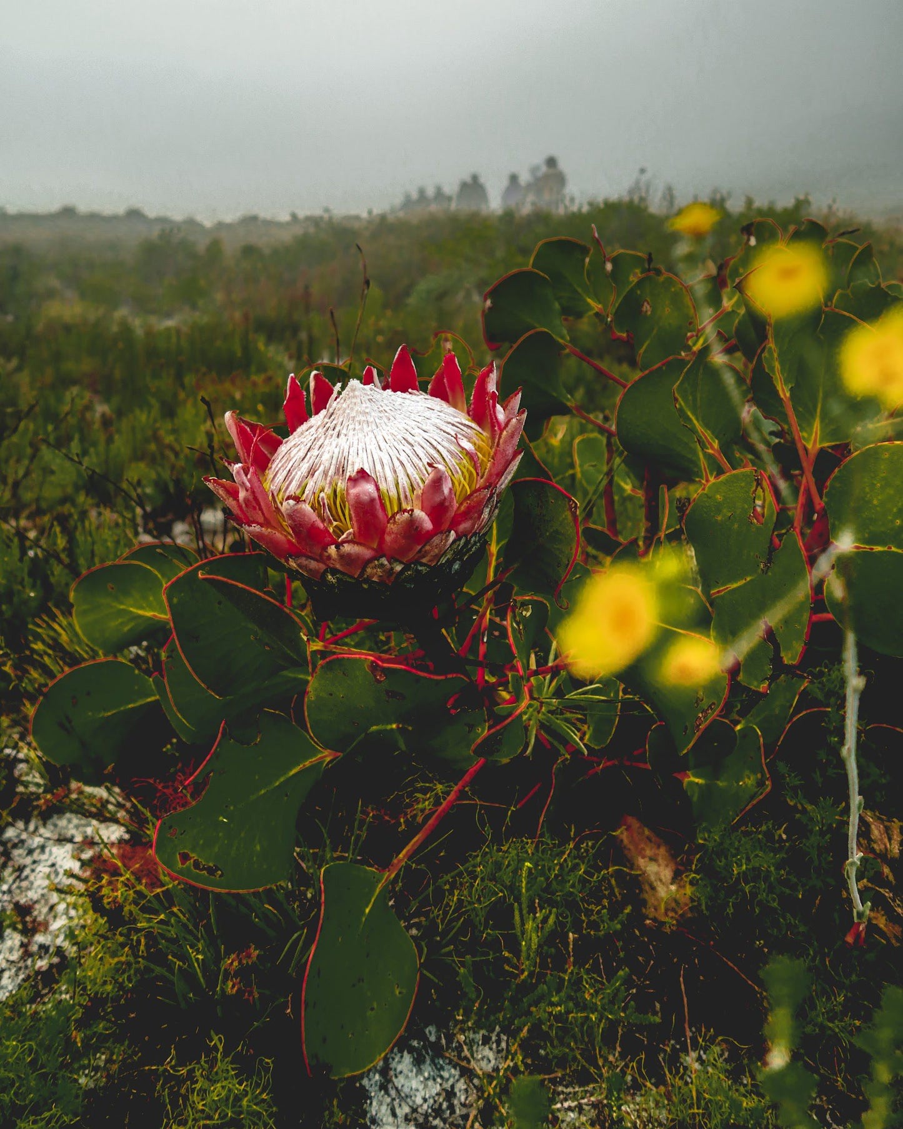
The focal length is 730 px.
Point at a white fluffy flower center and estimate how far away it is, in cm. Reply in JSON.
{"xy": [375, 448], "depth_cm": 41.4}
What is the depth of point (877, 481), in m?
0.428
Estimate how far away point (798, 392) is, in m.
0.531
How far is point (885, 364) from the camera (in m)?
0.506
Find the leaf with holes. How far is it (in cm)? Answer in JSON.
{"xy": [355, 976], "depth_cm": 42.1}
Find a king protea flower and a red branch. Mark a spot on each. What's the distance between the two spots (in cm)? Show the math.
King protea flower: pixel (375, 472), depth ≈ 41.0 cm
Red branch: pixel (431, 822), depth ≈ 48.1 cm
Offset in the image plane ≈ 22.2 cm
Depth offset = 48.1 - 41.0 = 7.1 cm
Total distance = sqrt(offset in the image plane^2 + depth offset^2) = sqrt(22.2^2 + 7.1^2) = 23.3 cm
